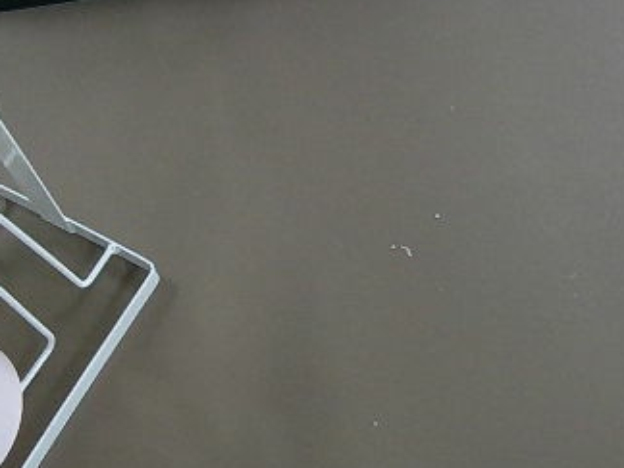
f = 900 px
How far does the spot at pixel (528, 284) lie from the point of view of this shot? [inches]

Roughly 17.8 inches.

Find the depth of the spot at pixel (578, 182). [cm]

Roughly 47.6 centimeters.

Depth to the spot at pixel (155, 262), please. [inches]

18.1 inches from the camera.

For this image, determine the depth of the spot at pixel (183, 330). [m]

That's 0.445 meters.

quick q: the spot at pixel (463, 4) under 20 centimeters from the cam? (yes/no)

no

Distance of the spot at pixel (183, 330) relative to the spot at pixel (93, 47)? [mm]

About 182 millimeters apart.

